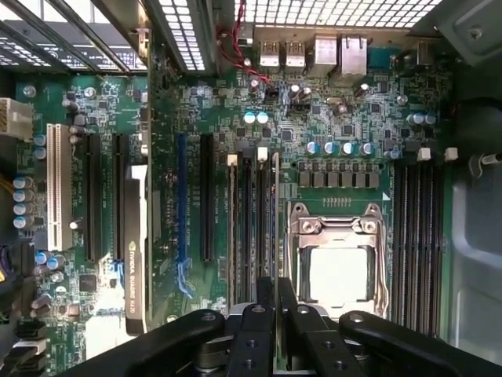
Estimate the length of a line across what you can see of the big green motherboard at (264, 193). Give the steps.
Physical span ≈ 30.5 cm
Opposite edges: (31, 227), (444, 167)
Span in the image = √((444 - 31)² + (227 - 167)²) = 417 px
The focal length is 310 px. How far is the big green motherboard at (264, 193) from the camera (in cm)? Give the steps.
Depth = focal length × physical span / span in the image = 310 × 30.5 / 417 = 22.7 cm
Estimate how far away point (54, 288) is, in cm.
22.1
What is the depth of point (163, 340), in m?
0.086
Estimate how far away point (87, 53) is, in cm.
18.7
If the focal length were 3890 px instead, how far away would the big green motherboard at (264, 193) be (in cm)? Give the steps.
Depth = focal length × physical span / span in the image = 3890 × 30.5 / 417 = 284.5 cm
